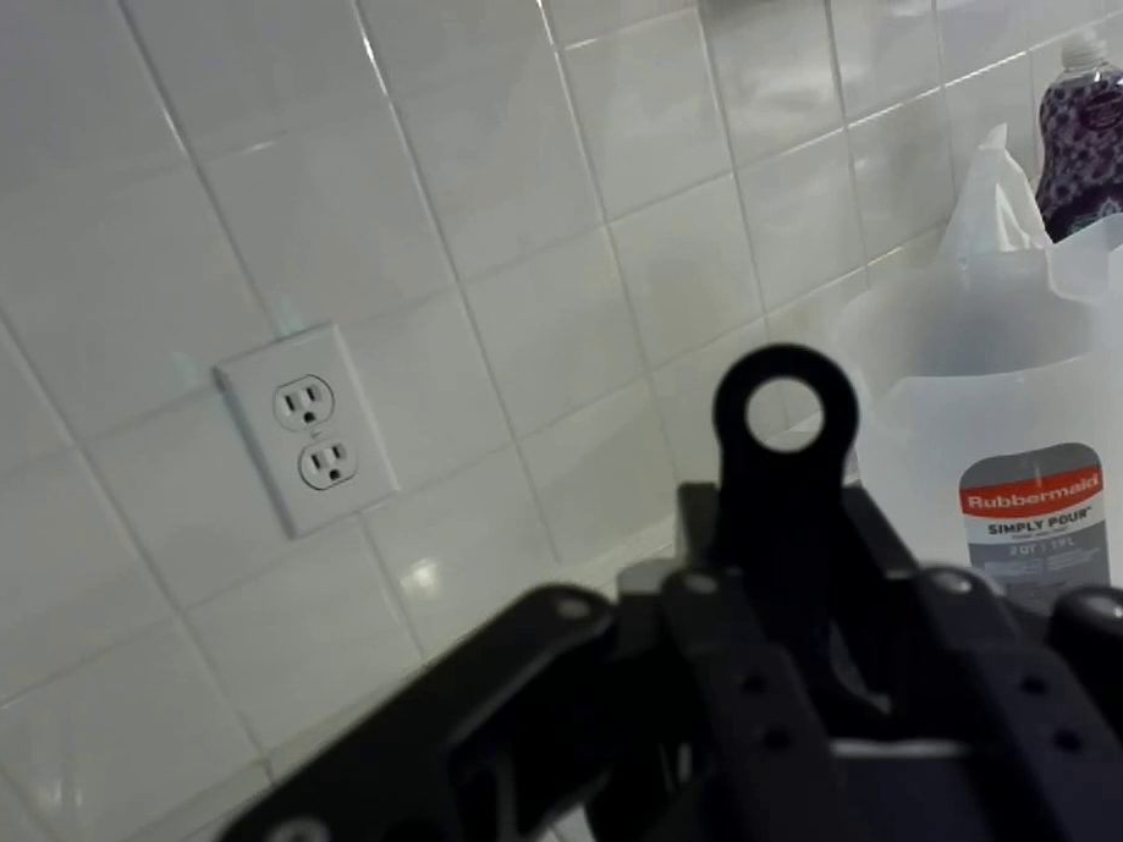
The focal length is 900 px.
To bring the translucent Rubbermaid pitcher located at 1001,352 toward the wall outlet located at 290,383, should the gripper drag it leftward in the image?
Answer:
Yes
To put the translucent Rubbermaid pitcher located at 1001,352 at the image centre by turning the camera, should the camera turn right or left?
Answer:
Right
If this photo were rotated 90 degrees clockwise, would the wall outlet located at 290,383 end up nearer the bottom or top?
Answer:
Top
